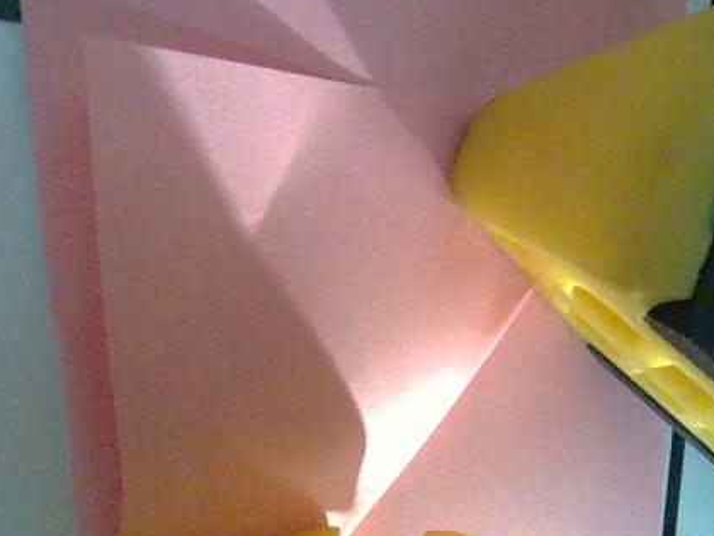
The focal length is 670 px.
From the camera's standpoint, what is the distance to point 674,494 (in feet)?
0.406

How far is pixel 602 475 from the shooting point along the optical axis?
4.50 inches

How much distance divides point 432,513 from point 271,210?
0.051 m

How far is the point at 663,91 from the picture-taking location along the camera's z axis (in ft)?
0.226

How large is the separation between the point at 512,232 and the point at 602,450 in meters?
0.054

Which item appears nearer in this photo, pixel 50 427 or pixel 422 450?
pixel 50 427

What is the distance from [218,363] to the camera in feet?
0.270

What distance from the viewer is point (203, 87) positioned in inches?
3.11

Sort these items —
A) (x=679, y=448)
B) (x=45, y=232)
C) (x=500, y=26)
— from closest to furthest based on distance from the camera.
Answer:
(x=45, y=232) → (x=500, y=26) → (x=679, y=448)

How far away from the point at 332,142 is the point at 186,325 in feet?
0.096

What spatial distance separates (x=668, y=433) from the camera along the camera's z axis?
121mm

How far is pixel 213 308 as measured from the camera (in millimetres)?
82

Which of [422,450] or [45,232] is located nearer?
[45,232]

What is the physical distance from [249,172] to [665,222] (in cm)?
4.7

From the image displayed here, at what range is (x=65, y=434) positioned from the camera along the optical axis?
0.246 ft

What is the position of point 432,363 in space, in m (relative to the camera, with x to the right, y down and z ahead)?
(0.011, 0.014, 0.097)

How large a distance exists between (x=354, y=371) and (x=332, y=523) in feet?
0.071

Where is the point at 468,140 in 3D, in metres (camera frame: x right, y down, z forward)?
(0.015, -0.017, 0.094)

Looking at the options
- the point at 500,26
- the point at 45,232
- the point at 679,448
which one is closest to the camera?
the point at 45,232

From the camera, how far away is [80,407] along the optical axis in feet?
0.248

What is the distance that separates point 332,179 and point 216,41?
2.1cm

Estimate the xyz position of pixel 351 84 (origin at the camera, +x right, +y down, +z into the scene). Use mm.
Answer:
(-1, -23, 87)

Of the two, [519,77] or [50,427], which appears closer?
[50,427]
